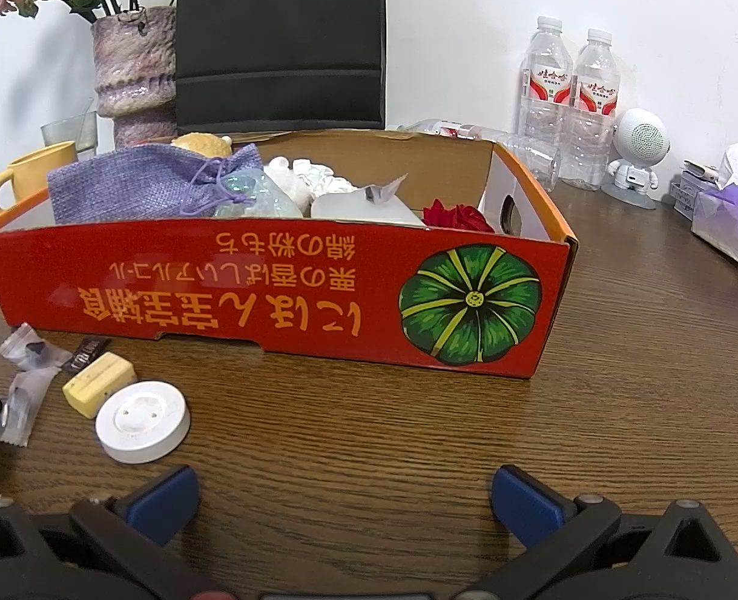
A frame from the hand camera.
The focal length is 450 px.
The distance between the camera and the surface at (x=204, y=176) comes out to 25.3cm.
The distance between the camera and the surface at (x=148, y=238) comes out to 18.2cm.
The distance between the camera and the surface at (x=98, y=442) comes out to 15.7cm.
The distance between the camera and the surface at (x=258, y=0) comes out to 42.9cm.
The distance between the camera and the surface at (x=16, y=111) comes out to 61.1cm.
